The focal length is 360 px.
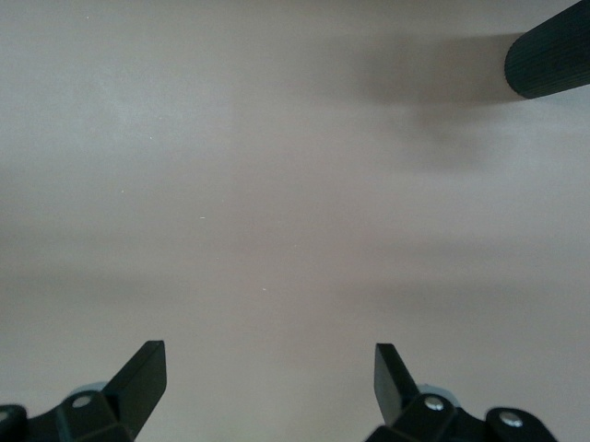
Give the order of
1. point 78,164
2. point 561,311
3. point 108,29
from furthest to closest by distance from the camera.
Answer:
1. point 561,311
2. point 78,164
3. point 108,29

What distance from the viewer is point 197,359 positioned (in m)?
0.602

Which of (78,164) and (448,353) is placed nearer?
(78,164)

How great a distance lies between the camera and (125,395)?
11.5 cm

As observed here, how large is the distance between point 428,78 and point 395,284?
12.58 inches

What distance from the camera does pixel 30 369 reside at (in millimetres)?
607

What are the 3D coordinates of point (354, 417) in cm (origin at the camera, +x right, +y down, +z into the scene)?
(10.0, 34.2, 61.9)

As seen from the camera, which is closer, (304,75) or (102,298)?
(304,75)

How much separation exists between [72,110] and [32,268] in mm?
266

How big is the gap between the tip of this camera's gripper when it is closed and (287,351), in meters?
0.463

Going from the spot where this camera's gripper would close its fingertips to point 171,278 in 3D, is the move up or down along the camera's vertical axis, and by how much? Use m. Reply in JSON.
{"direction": "down", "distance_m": 0.032}

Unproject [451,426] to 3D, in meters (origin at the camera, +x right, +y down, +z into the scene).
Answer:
(0.042, 0.056, 0.097)

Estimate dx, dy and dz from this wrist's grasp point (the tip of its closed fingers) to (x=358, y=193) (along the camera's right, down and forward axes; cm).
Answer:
(10.5, -10.4, 39.0)

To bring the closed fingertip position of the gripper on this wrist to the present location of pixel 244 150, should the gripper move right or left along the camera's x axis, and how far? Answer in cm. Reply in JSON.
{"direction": "left", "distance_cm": 6.9}

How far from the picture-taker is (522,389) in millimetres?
608

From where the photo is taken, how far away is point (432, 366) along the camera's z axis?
60.2cm

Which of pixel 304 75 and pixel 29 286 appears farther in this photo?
pixel 29 286

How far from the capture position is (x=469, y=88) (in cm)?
52.7

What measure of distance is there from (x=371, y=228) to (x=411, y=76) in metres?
0.235

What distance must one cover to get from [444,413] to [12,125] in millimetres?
679

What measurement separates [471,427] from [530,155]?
1.844 feet

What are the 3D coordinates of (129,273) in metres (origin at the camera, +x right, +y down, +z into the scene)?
(-0.273, 0.084, 0.578)

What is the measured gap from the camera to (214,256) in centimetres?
57.2

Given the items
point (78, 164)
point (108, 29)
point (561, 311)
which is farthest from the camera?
point (561, 311)

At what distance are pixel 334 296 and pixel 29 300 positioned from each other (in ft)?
1.658

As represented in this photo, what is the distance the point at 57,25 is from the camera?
0.515 m

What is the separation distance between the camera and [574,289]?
577 millimetres
